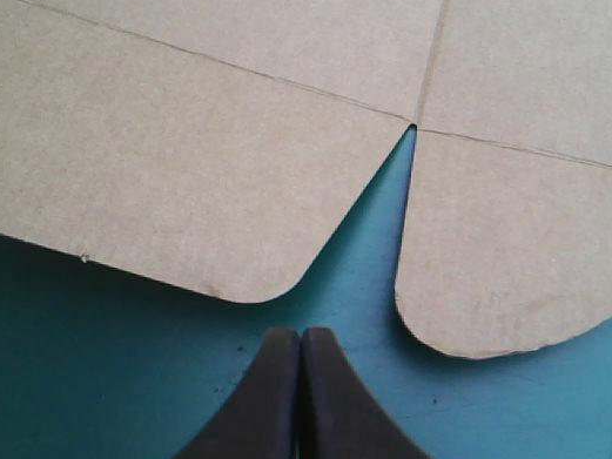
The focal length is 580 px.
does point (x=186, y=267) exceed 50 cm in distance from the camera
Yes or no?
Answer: No.
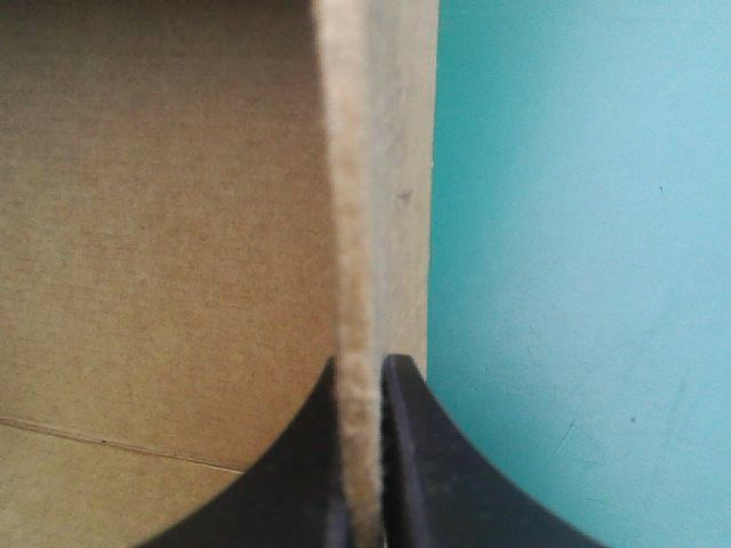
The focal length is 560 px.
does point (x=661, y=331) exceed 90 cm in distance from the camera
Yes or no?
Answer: No.
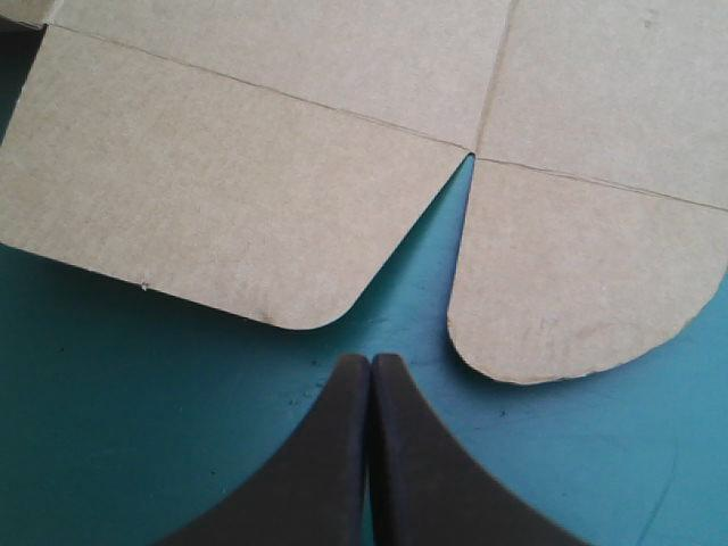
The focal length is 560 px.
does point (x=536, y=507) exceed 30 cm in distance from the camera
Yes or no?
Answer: No.
